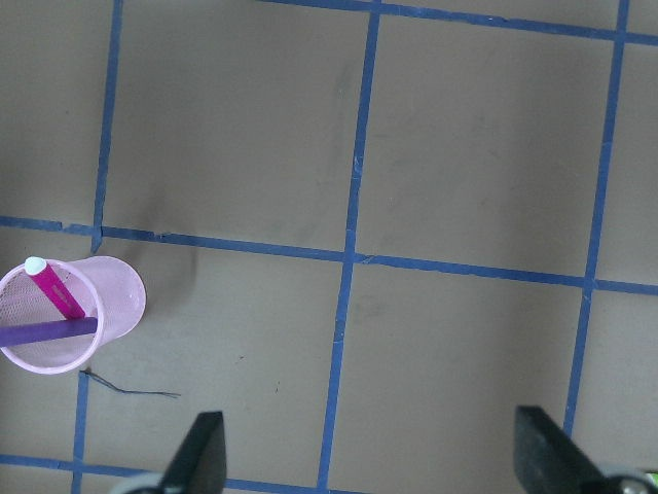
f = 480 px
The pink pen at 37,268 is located 30.7 cm from the end effector's fingertips.
